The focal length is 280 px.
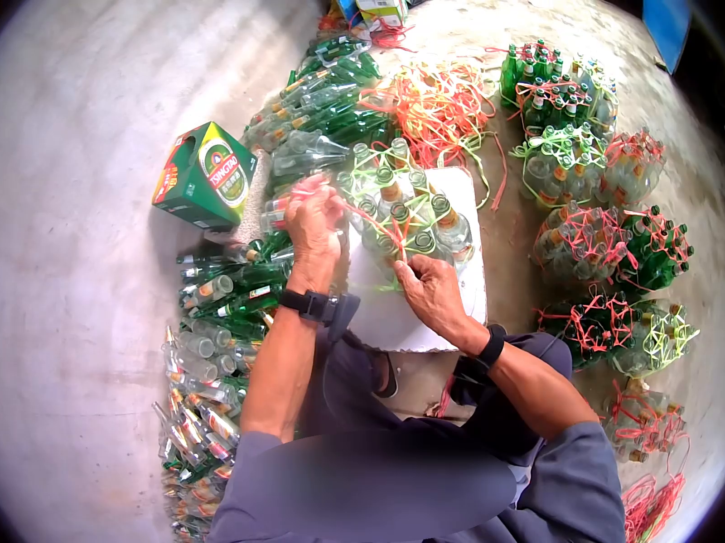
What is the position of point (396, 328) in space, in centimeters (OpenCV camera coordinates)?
(7.9, 13.3, 63.4)

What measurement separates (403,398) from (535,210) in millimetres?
718

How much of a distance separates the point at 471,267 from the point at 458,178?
0.736ft

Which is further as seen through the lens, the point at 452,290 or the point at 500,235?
the point at 500,235

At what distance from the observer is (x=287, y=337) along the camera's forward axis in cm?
32.8

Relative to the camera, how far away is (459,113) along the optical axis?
2.893ft

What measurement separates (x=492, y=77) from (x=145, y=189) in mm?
1458

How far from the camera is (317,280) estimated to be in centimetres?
34.9

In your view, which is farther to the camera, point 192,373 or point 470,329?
point 192,373

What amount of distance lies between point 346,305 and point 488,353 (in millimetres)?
196

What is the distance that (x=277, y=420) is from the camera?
29.5 centimetres

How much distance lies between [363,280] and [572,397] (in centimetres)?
52.1

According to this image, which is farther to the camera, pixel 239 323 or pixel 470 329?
pixel 239 323

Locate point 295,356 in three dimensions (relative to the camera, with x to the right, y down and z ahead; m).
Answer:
(-0.084, 0.106, 0.330)

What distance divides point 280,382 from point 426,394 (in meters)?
0.606

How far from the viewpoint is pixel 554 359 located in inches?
12.21

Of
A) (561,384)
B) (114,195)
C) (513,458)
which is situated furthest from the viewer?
(114,195)

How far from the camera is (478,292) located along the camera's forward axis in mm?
591

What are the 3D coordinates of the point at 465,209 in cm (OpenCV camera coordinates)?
(24.3, -14.5, 61.4)

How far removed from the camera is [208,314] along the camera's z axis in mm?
832

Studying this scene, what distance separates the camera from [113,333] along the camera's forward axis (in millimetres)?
651

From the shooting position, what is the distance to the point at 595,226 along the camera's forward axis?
532 millimetres

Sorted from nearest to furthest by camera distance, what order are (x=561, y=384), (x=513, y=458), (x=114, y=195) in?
(x=561, y=384)
(x=513, y=458)
(x=114, y=195)
